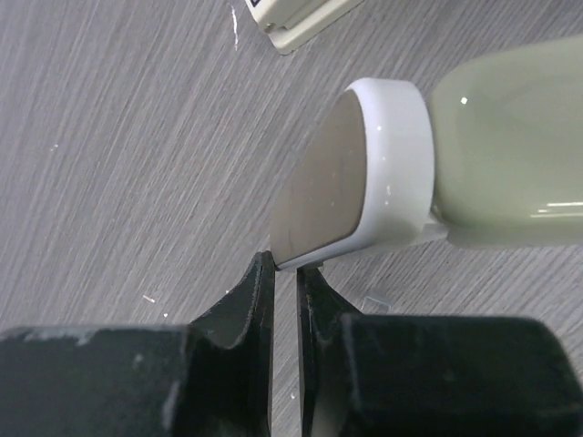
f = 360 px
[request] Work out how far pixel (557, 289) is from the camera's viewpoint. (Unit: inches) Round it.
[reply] 6 in.
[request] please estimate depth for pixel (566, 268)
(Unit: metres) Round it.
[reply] 0.15 m.
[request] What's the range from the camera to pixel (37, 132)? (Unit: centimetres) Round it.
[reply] 29 cm.
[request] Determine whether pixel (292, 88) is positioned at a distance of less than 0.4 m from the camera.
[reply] Yes.
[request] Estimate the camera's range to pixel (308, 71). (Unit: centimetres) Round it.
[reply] 19 cm.
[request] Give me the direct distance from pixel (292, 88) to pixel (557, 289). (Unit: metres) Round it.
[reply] 0.16 m.
